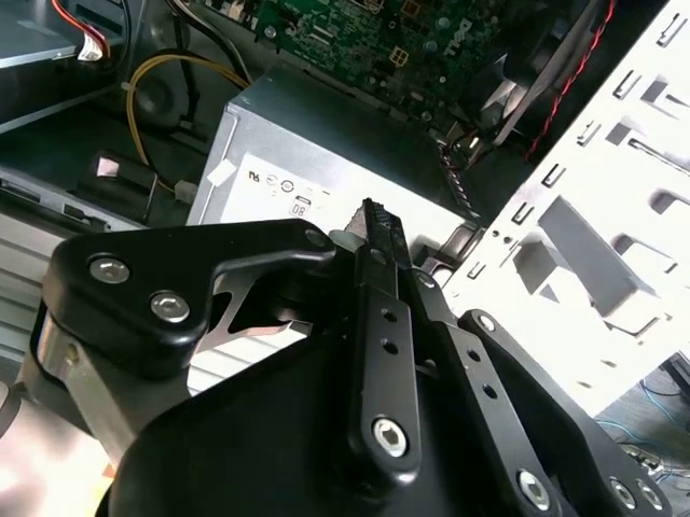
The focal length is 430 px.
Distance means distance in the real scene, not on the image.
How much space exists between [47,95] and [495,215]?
0.27m

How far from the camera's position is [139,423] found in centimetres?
6.6

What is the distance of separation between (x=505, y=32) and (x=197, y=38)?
0.22 metres

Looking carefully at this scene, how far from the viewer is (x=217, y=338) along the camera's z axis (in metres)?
0.10

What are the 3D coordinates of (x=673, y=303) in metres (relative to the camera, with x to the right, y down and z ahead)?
(0.341, 0.050, 0.437)

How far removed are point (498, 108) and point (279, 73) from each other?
14.5 centimetres

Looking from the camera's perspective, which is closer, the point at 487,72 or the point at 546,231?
the point at 487,72

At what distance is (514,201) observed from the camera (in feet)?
0.66

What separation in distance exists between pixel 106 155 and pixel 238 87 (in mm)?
129

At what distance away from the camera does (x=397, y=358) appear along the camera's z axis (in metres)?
0.08

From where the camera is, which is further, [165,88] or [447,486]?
[165,88]

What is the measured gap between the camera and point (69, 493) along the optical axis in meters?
0.39

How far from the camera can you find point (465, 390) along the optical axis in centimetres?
8.3

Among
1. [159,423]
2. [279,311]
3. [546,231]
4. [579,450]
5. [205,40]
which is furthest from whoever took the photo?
[546,231]

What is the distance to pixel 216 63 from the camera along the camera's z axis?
0.991ft

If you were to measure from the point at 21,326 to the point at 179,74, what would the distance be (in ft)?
1.10

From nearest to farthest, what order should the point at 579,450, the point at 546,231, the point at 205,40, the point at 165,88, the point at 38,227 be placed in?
the point at 579,450
the point at 38,227
the point at 205,40
the point at 165,88
the point at 546,231

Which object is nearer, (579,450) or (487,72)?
(579,450)

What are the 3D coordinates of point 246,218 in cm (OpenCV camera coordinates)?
(-5.2, -2.0, 22.6)

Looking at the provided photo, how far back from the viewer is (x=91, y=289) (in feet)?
0.23

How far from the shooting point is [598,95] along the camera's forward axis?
173 millimetres

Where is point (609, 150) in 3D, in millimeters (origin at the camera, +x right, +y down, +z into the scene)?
(220, -87, 349)

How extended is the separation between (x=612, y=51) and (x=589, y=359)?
409mm
